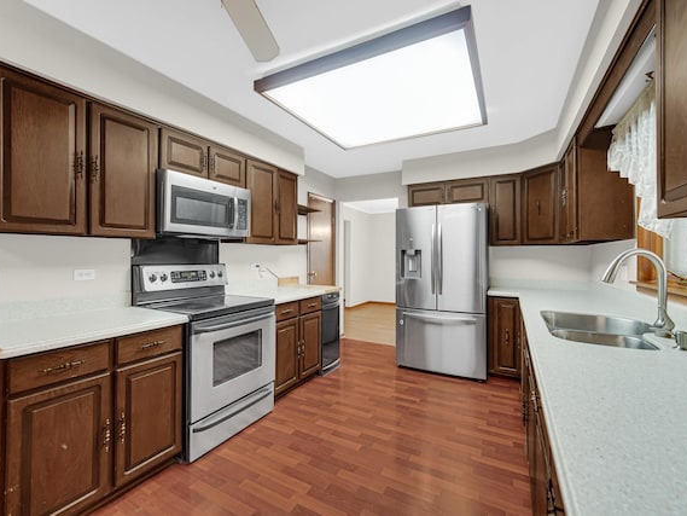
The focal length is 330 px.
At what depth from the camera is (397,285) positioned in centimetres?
366

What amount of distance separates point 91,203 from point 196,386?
1.21m

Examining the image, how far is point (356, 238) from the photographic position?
762 centimetres

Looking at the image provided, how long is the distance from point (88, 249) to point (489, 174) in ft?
12.1

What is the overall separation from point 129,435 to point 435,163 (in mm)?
3723

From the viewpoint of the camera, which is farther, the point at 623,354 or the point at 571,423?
the point at 623,354

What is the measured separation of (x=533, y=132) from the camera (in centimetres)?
321

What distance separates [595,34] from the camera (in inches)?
67.8

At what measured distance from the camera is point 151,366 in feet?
5.77

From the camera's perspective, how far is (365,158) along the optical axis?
3.91 m

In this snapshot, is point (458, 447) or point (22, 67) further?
point (458, 447)

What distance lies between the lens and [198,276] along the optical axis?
2.58 metres

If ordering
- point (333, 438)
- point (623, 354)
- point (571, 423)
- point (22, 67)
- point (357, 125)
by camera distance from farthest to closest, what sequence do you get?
point (357, 125) > point (333, 438) > point (22, 67) > point (623, 354) > point (571, 423)

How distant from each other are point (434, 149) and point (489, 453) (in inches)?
114

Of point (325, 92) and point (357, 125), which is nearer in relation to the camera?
point (325, 92)

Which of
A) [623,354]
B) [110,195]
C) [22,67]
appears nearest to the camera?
[623,354]

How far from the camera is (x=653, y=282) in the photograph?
7.14ft

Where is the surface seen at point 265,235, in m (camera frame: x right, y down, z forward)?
(-0.74, -0.21, 3.03)

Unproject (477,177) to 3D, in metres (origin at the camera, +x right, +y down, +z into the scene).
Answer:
(1.50, -0.91, 3.71)

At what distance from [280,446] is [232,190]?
6.20ft

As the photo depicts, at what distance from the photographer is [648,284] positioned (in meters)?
2.11

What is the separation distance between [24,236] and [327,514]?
84.6 inches

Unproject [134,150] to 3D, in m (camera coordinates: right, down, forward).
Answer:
(-1.30, -0.67, 2.01)
